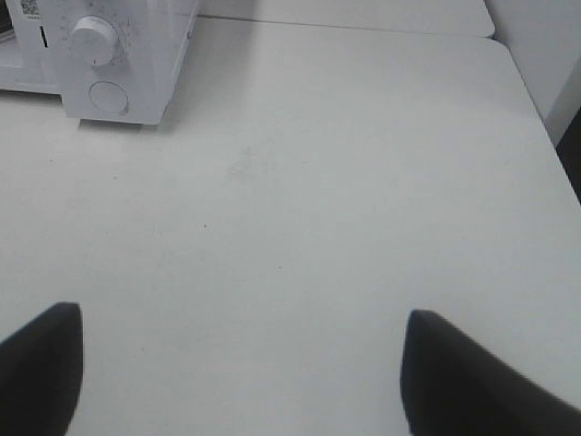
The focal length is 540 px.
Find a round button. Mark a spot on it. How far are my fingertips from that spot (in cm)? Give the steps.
Where the fingertips would meet: pixel (250, 344), depth ~ 12.0 cm
Round button: pixel (92, 37), depth ~ 44.8 cm
Forward = object depth - fingertip depth = 44.8 - 12.0 = 32.8 cm
Right of the fingertips ~ -12.9 cm
Down from the fingertips ~ -16.6 cm
Total distance = sqrt(forward**2 + right**2 + down**2) = sqrt(32.8**2 + (-12.9)**2 + (-16.6)**2) = 39.0 cm
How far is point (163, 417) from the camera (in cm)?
36.0
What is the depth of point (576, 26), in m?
0.537
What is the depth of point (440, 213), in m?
0.490
